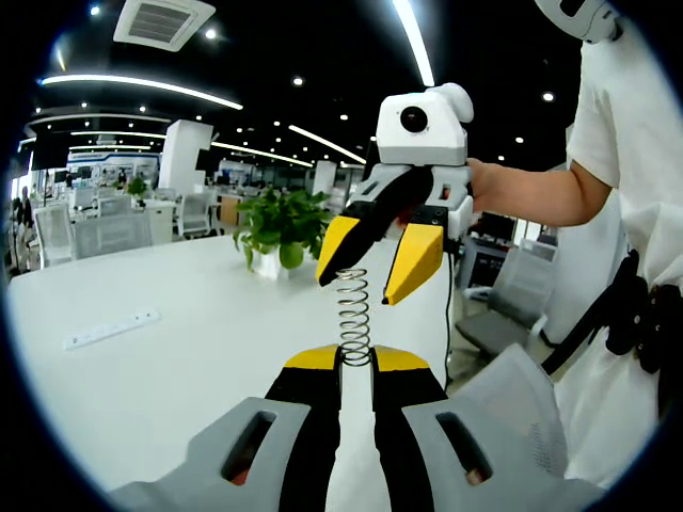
Q1. Estimate how far pixel (440, 136) lies from pixel (181, 126) in the physical scene.
[A] 6118 mm [B] 3464 mm
A1. A

Q2. Camera distance of pixel (391, 246)?
[A] 1564 mm [B] 3160 mm [C] 2223 mm [D] 4491 mm
A2. A

Q3. Pixel (318, 243) to pixel (269, 164), how far?
[A] 9177 mm [B] 5618 mm [C] 3439 mm
A3. B

Q4. What's the z-distance of pixel (446, 186) from the camera?
[A] 153 mm [B] 305 mm
A4. A

Q5. between pixel (318, 243) and pixel (440, 136) which is further from camera
[A] pixel (318, 243) [B] pixel (440, 136)
A5. A

Q6. How far does the camera sit from pixel (269, 164)?
[A] 11727 mm [B] 5441 mm [C] 17216 mm [D] 7988 mm
A6. B

Q7. Check the photo: how much farther is pixel (181, 126) than pixel (422, 234)?
[A] 5246 mm [B] 7806 mm [C] 3525 mm [D] 11616 mm
A7. C

